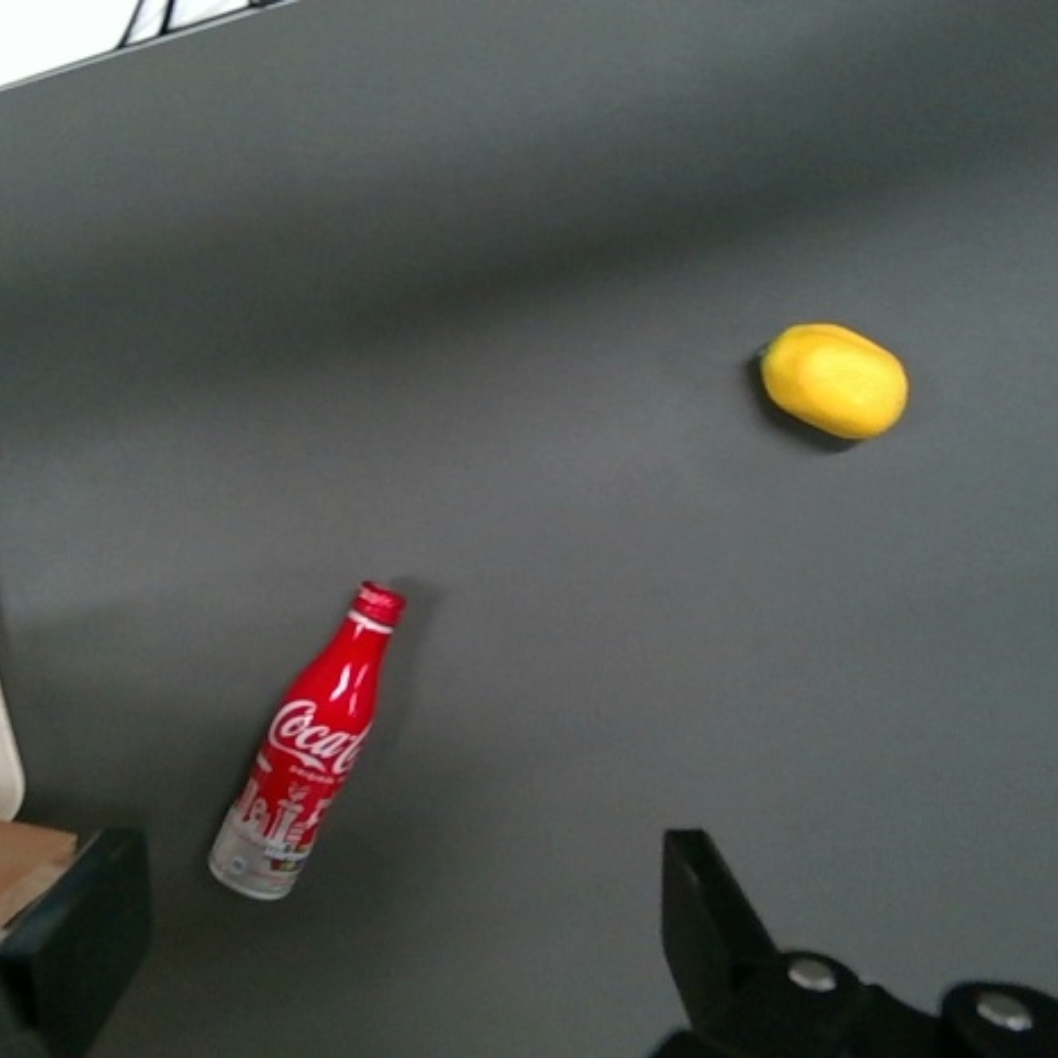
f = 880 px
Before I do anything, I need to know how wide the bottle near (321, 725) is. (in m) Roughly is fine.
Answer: About 0.05 m
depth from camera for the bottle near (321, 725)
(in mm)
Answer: About 485 mm
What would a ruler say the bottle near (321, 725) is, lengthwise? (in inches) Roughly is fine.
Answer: About 8 in
